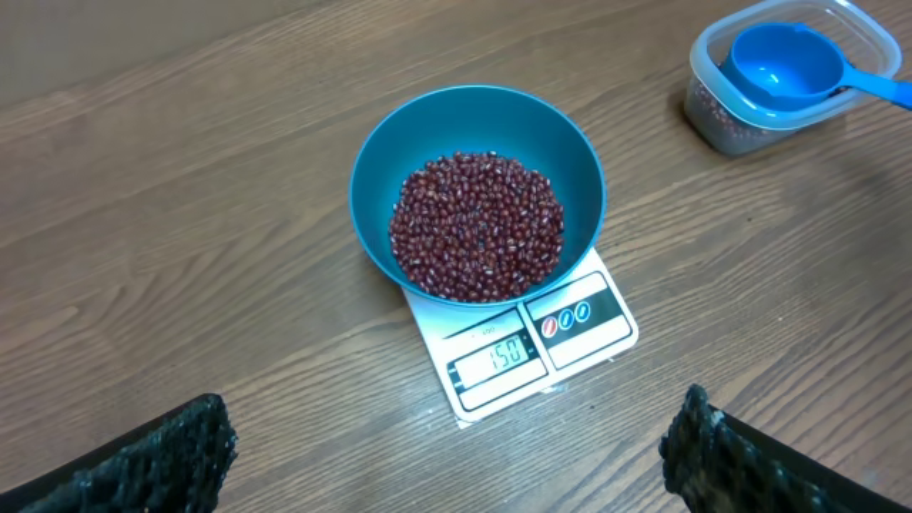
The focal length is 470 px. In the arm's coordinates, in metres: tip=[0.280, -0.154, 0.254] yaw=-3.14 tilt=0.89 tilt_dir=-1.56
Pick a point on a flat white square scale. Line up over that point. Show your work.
Flat white square scale: pixel (572, 321)
Where the gripper would land: (456, 458)
Gap right in the image ≈ 0.087 m
Gap up in the image ≈ 0.096 m
Image right, in the arm's axes = (cos(yaw), sin(yaw)) = (cos(-3.14), sin(-3.14)) = (-1.000, -0.002)
Image up, in the arm's axes = (-sin(yaw), cos(yaw)) = (0.002, -1.000)
Move = gap right × image right + gap up × image up = 0.087 × (-1.000, -0.002) + 0.096 × (0.002, -1.000) = (-0.087, -0.096) m
New position = tip + move = (0.280, -0.154) + (-0.087, -0.096) = (0.193, -0.250) m
Distance to move = √((-0.087)² + (-0.096)²) = 0.130 m
Already lined up (within 0.02 m)? 0.130 ≥ 0.02, so no
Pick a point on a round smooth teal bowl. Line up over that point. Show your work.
Round smooth teal bowl: pixel (426, 121)
Where the gripper would land: (456, 458)
Gap right in the image ≈ -0.024 m
Gap up in the image ≈ 0.229 m
Image right, in the arm's axes = (cos(yaw), sin(yaw)) = (cos(-3.14), sin(-3.14)) = (-1.000, -0.002)
Image up, in the arm's axes = (-sin(yaw), cos(yaw)) = (0.002, -1.000)
Move = gap right × image right + gap up × image up = -0.024 × (-1.000, -0.002) + 0.229 × (0.002, -1.000) = (0.024, -0.229) m
New position = tip + move = (0.280, -0.154) + (0.024, -0.229) = (0.304, -0.383) m
Distance to move = √(0.024² + (-0.229)²) = 0.230 m
Already lined up (within 0.02 m)? 0.230 ≥ 0.02, so no
